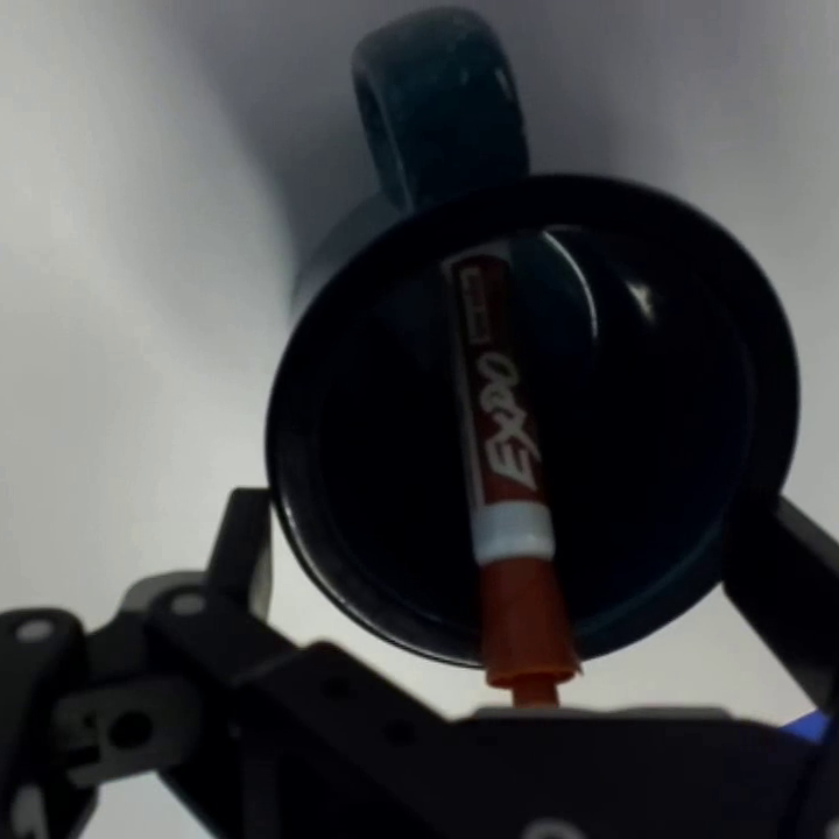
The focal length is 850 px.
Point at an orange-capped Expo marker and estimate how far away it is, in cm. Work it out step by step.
Pixel: (529, 654)
Endpoints: (466, 484), (542, 471)
Apparent size = sqrt((542 - 466)^2 + (484 - 471)^2) = 77 px
Real size: about 1.6 cm
Depth = focal length * real size / apparent size = 850 * 1.6 / 77 = 17.7 cm
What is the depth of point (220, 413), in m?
0.251
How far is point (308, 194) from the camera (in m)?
0.232
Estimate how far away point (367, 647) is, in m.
0.281
